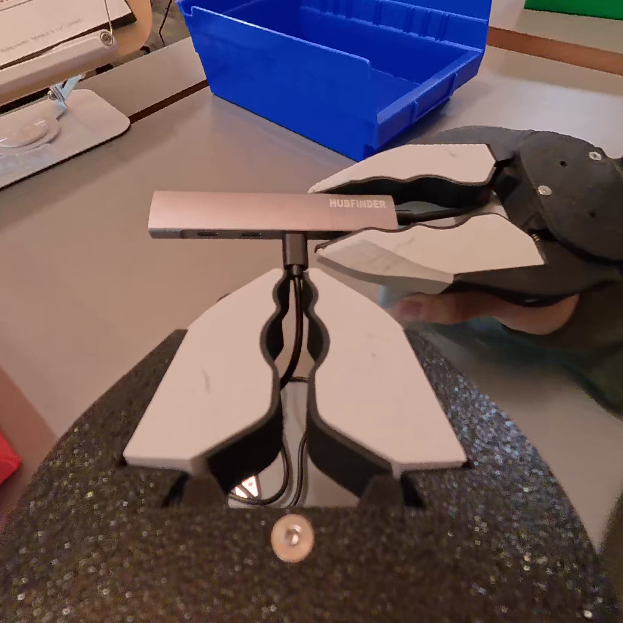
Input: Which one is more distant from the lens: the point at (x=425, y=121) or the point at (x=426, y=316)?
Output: point at (x=425, y=121)
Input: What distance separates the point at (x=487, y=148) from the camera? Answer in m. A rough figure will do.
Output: 0.17
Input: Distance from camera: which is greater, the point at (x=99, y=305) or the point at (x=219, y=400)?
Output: point at (x=99, y=305)
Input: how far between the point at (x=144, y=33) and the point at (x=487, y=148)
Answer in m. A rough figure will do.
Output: 0.40
